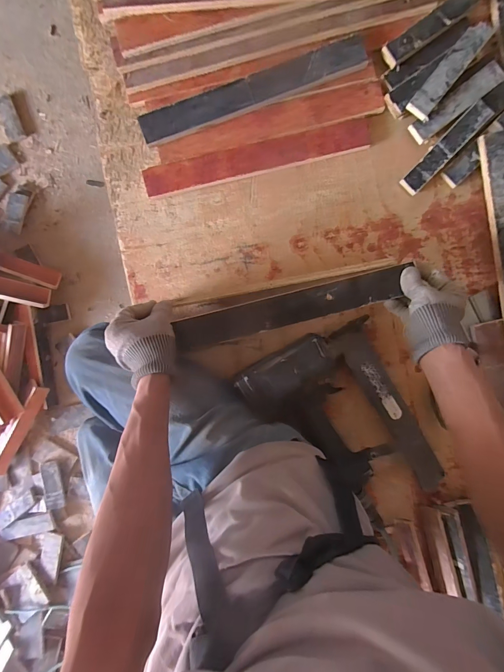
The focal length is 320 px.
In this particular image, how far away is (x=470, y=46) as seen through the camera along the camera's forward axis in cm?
49.3

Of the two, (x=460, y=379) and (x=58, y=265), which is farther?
(x=58, y=265)

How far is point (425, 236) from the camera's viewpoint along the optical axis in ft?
1.810

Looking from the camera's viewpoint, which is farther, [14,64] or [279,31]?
[14,64]

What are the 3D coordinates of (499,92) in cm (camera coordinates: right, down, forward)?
(39.2, -38.6, 51.2)

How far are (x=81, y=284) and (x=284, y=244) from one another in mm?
933

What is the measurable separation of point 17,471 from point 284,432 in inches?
47.46

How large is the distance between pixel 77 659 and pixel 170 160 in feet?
1.983

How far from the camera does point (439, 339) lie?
40.2cm

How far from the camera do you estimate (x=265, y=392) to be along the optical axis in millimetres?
486

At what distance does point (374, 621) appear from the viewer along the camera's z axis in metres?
0.221

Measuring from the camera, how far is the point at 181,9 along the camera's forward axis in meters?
0.471

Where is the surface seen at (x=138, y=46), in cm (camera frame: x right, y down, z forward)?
(-17.0, -43.4, 48.4)

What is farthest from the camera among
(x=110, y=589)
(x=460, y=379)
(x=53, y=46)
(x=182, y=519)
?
(x=53, y=46)

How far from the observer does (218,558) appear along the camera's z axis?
0.360m

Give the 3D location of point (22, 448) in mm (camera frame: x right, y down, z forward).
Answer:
(-843, 413, 1182)

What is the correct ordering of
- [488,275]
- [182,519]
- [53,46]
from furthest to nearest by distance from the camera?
[53,46] > [488,275] > [182,519]

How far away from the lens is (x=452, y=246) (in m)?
0.557

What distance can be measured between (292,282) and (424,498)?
1.500ft

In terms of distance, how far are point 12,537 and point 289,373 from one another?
1.353m

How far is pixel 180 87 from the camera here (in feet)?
1.721

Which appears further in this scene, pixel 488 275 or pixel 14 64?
pixel 14 64

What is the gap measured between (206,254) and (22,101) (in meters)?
1.170
